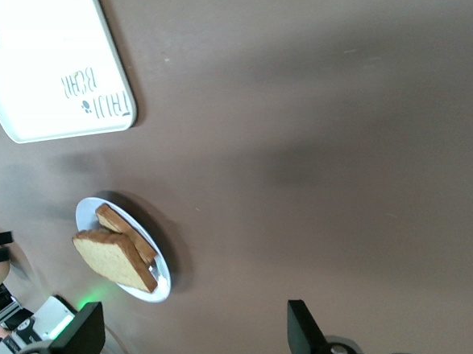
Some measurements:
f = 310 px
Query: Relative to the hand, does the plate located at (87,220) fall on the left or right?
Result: Left
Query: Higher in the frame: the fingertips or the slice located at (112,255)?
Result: The slice located at (112,255)
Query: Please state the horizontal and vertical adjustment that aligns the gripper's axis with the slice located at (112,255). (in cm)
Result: Left 14.5 cm, down 7.2 cm
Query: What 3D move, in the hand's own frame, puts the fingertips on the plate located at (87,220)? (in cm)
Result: Left 21.6 cm, down 3.7 cm, forward 39.0 cm
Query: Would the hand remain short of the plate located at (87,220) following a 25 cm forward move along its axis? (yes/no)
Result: Yes
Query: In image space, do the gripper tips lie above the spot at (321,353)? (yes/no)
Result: Yes
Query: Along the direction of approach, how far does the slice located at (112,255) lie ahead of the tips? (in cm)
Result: Approx. 30.3 cm
